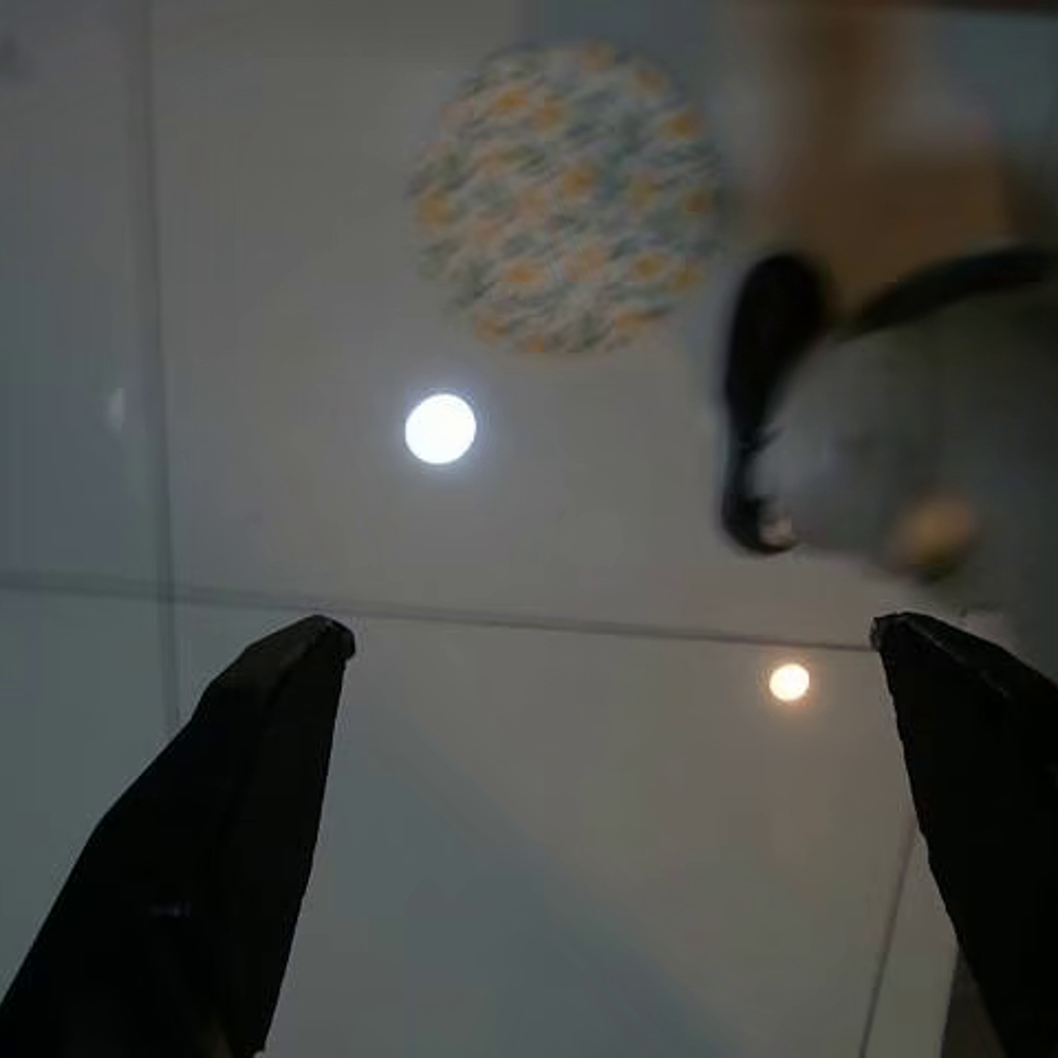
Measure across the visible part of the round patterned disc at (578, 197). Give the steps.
Real size ~ 20.0 cm
Edges: (413, 197), (717, 197)
Size in the image = 717 - 413 = 304 px
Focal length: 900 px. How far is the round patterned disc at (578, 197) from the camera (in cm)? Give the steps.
Distance from the camera = focal length * real size / size in the image = 900 * 20.0 / 304 = 59.2 cm
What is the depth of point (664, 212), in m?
0.592
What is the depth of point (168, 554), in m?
0.668
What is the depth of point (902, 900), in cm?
73.1
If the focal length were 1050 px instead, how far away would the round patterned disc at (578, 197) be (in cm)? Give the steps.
Distance from the camera = focal length * real size / size in the image = 1050 * 20.0 / 304 = 69.1 cm
